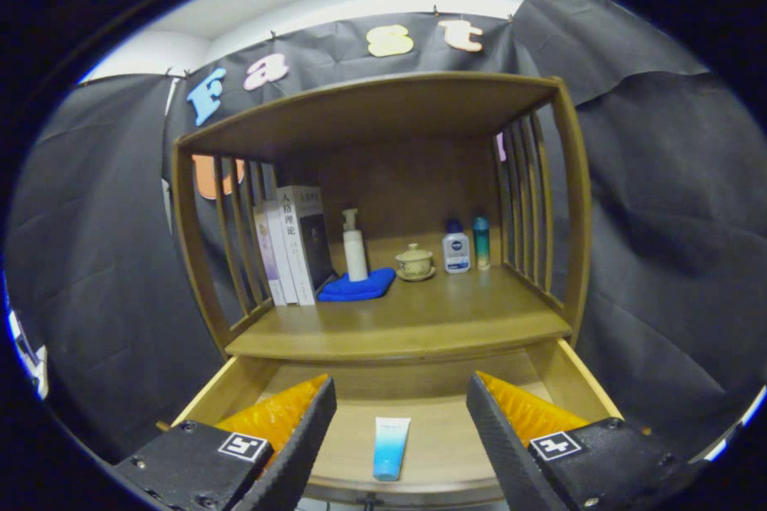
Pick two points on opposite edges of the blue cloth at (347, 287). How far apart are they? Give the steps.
Real size ≈ 15.3 cm
Edges: (320, 292), (392, 280)
Size in pixels = √((392 − 320)² + (292 − 280)²) = 73 px
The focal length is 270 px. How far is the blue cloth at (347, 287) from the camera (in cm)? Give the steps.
Distance = focal length × real size ÷ size in pixels = 270 × 15.3 ÷ 73 = 56.6 cm
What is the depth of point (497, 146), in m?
0.51
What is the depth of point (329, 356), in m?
0.33
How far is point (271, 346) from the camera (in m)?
0.35
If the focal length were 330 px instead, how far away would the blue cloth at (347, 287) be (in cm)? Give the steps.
Distance = focal length × real size ÷ size in pixels = 330 × 15.3 ÷ 73 = 69.2 cm
